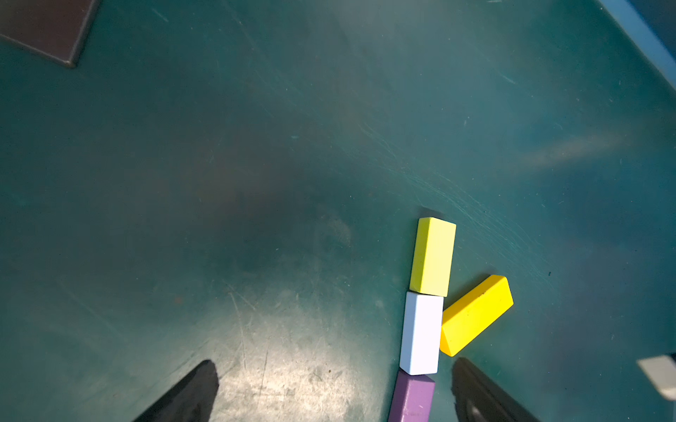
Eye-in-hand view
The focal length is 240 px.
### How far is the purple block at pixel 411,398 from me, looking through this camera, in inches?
7.3 in

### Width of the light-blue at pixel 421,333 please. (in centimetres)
3.2 cm

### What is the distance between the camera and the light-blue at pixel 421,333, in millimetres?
190 mm

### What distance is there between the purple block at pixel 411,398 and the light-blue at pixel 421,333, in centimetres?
4.7 cm

